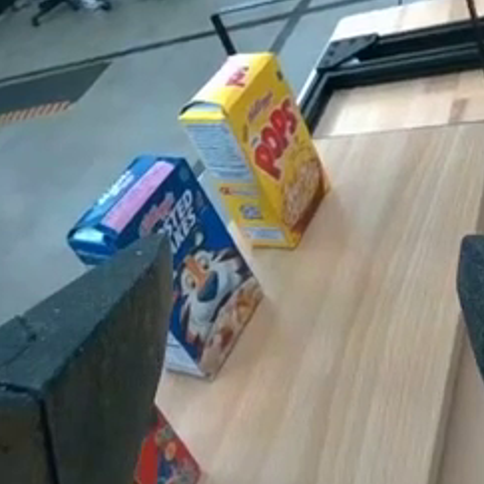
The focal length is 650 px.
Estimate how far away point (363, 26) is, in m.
0.790
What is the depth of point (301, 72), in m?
2.727
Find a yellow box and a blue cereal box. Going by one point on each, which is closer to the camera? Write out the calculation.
Yellow box: pixel (242, 116), depth ≈ 41.4 cm
Blue cereal box: pixel (154, 202), depth ≈ 36.1 cm
Compare the depths: 36.1 < 41.4
Closer: blue cereal box
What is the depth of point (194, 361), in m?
0.384
